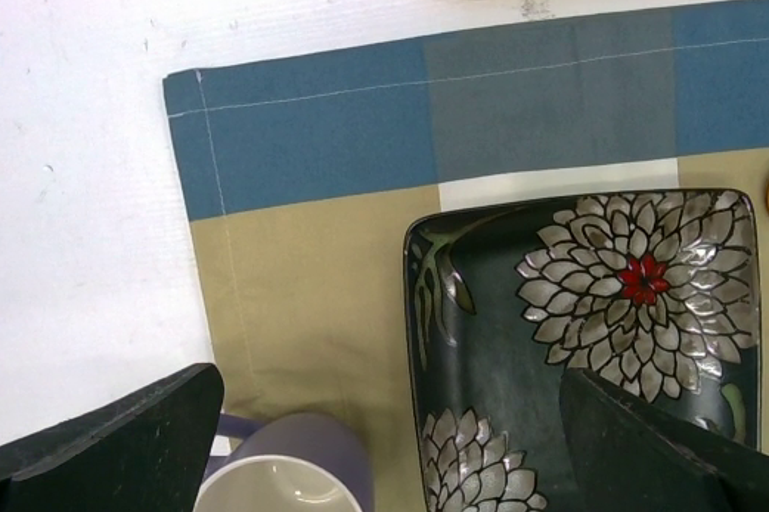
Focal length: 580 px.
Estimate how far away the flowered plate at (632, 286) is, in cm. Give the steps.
Actual size ≈ 19.3 cm
Opposite edges: (412, 376), (758, 353)
Size in pixels = √((758 − 412)² + (376 − 353)²) = 347 px
Depth = focal length × actual size / size in pixels = 580 × 19.3 / 347 = 32.3 cm
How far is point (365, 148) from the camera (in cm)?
32.3
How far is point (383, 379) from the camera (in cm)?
33.9
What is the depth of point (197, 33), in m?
0.32
